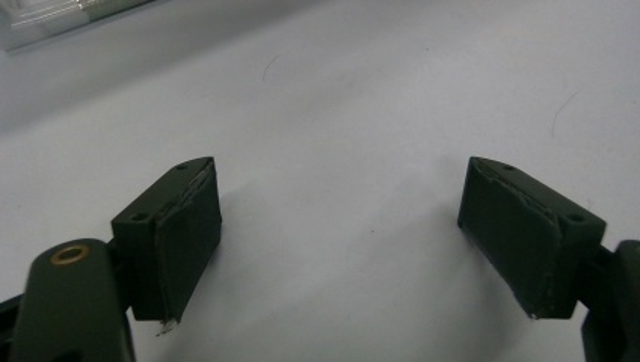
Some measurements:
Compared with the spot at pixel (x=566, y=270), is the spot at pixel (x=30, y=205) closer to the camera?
no
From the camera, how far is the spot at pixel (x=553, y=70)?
around 13.5 cm
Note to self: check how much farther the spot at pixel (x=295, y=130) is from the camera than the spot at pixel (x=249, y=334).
around 3.0 cm
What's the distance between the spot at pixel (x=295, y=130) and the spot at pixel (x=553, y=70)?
around 11.0 cm
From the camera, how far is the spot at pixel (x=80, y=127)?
around 12.2 cm
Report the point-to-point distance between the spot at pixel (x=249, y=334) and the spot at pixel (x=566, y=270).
around 7.7 cm
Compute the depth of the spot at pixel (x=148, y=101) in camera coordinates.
around 12.7 cm
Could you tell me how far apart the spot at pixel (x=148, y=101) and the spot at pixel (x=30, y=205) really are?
around 5.3 cm
